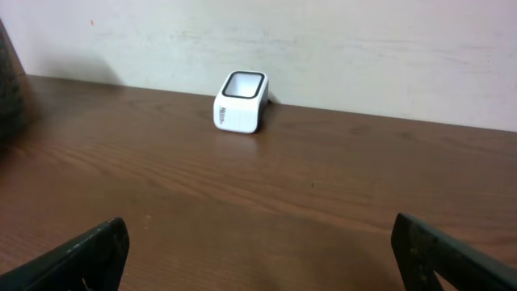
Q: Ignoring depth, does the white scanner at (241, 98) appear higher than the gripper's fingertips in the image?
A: Yes
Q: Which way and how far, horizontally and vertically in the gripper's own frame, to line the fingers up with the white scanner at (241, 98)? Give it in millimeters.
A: Left 31 mm / down 52 mm
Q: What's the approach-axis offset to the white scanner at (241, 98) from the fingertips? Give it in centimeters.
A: Approximately 40.4 cm
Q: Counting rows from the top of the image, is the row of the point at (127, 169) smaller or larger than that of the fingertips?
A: Smaller
